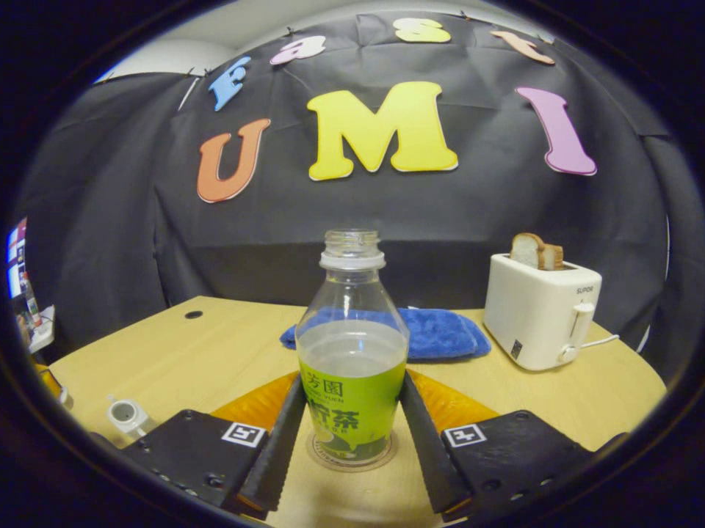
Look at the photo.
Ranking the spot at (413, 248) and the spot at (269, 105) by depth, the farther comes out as the spot at (269, 105).
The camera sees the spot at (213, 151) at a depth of 663 mm.
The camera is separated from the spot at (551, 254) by 266 mm.
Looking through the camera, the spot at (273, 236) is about 595 mm away.
